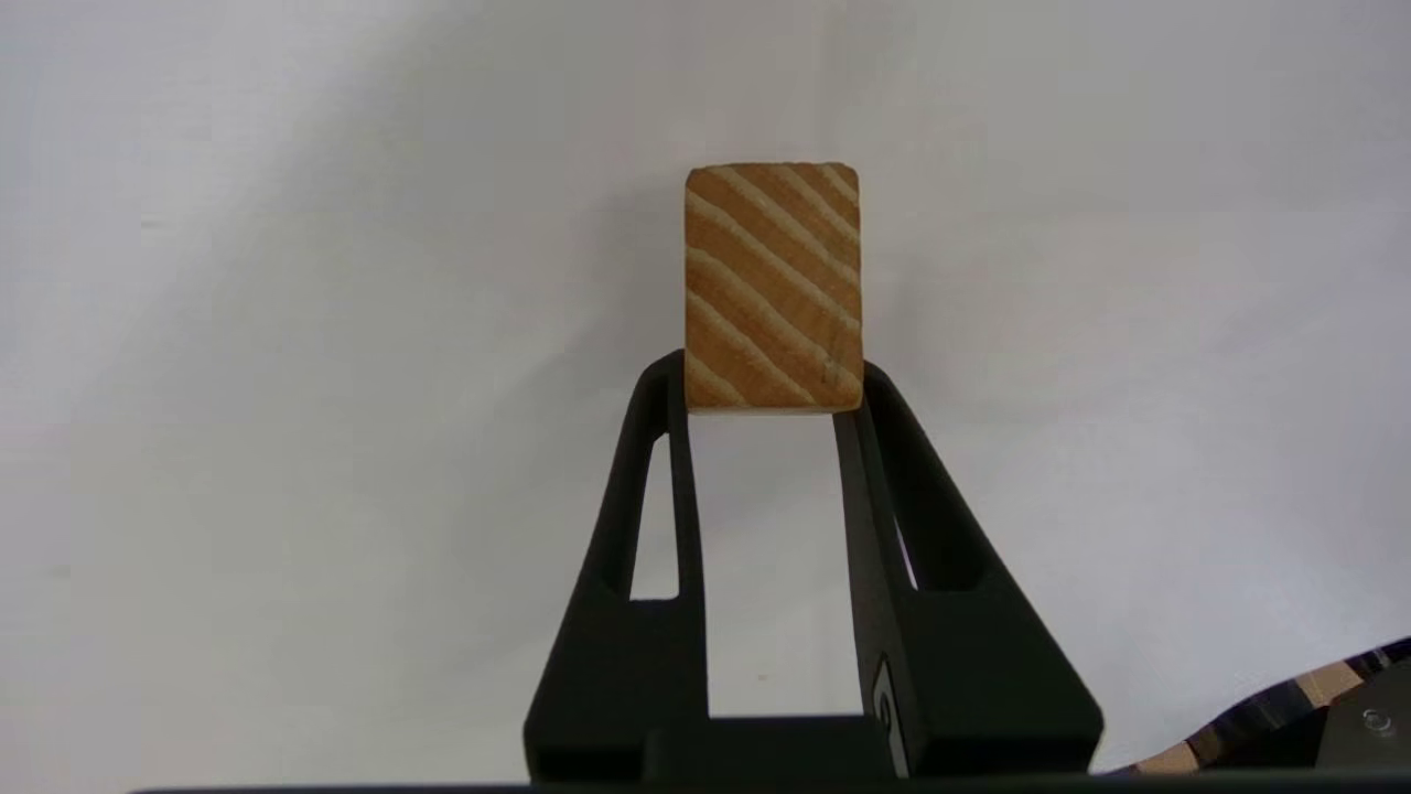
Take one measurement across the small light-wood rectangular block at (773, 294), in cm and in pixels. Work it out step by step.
Actual span ~ 3.4 cm
Opposite edges: (773, 163), (773, 411)
Apparent span = 411 - 163 = 248 px
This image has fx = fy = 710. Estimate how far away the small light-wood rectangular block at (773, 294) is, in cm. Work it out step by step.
Distance = focal length * actual span / apparent span = 710 * 3.4 / 248 = 9.7 cm
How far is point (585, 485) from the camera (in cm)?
18.8
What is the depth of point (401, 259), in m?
0.148
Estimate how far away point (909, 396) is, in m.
0.176
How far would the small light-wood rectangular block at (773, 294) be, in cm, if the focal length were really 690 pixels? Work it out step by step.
Distance = focal length * actual span / apparent span = 690 * 3.4 / 248 = 9.5 cm
